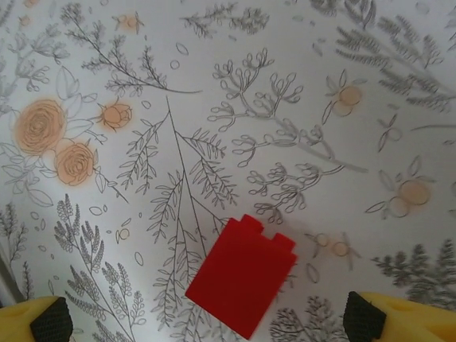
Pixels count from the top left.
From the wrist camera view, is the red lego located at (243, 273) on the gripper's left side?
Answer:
No.
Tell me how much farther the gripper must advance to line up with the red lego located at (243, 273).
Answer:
29mm.
